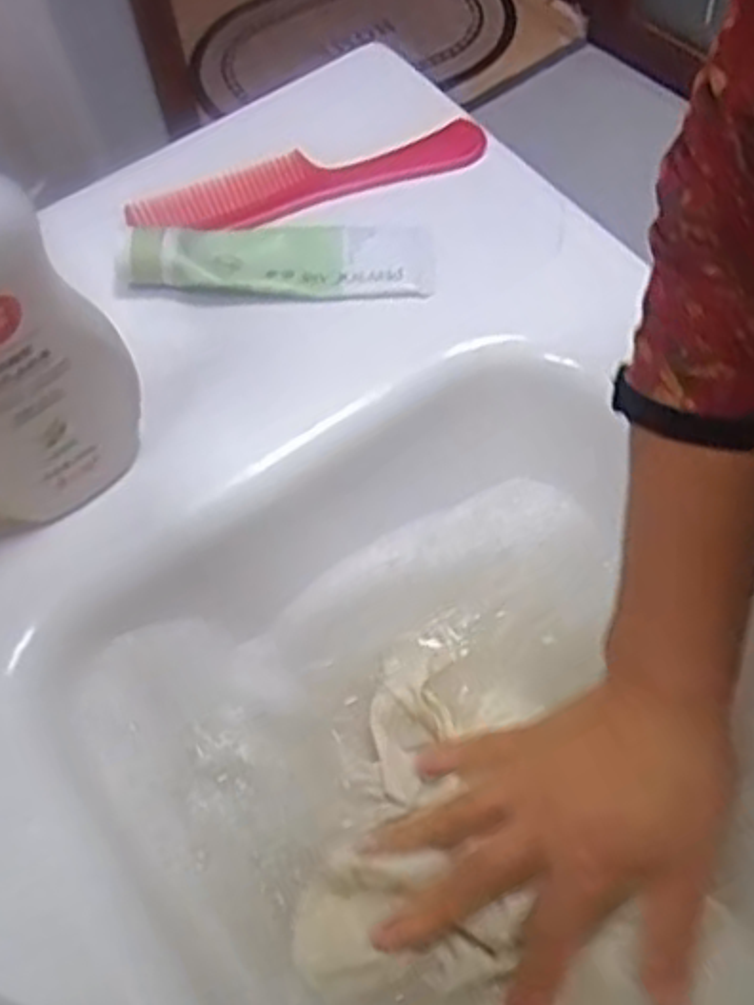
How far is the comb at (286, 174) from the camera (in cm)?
64.4
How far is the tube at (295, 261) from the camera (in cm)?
60.2
